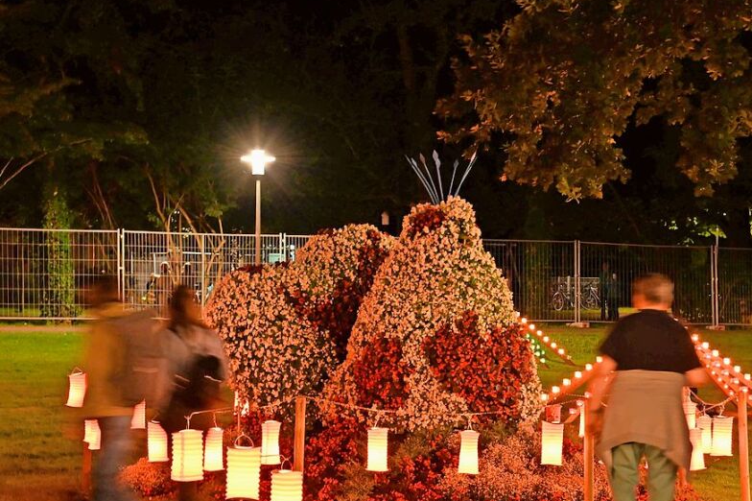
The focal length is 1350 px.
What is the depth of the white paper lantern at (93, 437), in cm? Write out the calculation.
Endpoints: (92, 419), (92, 450)
Real span ≈ 26.2 cm
Span in the image = 450 − 419 = 31 px
Depth = focal length × real span / span in the image = 1350 × 26.2 / 31 = 1141.0 cm
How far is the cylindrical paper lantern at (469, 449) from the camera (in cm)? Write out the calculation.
Endpoints: (468, 429), (468, 474)
Real span ≈ 34.9 cm
Span in the image = 474 − 429 = 45 px
Depth = focal length × real span / span in the image = 1350 × 34.9 / 45 = 1047.0 cm
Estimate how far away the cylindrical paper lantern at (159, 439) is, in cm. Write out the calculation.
Endpoints: (156, 421), (157, 462)
Real span ≈ 33.1 cm
Span in the image = √((157 − 156)² + (462 − 421)²) = 41 px
Depth = focal length × real span / span in the image = 1350 × 33.1 / 41 = 1089.9 cm
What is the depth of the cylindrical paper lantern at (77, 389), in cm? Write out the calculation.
Endpoints: (78, 370), (74, 408)
Real span ≈ 36.1 cm
Span in the image = √((78 − 74)² + (408 − 370)²) = 38 px
Depth = focal length × real span / span in the image = 1350 × 36.1 / 38 = 1282.5 cm
